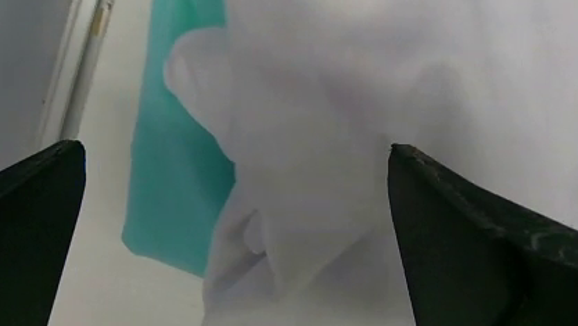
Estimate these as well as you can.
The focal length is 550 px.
Are my fingertips within 230 mm of the cloth seen at (508, 27)?
yes
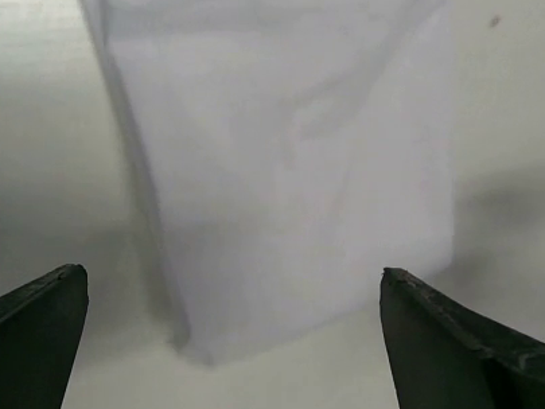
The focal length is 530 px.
Are my fingertips within 300 mm of the cloth seen at (269, 24)?
yes
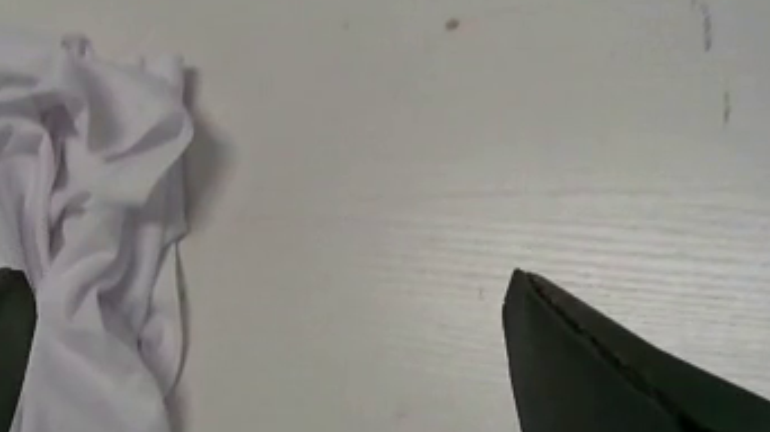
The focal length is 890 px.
Are my fingertips within 600 mm of the white cloth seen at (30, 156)?
yes
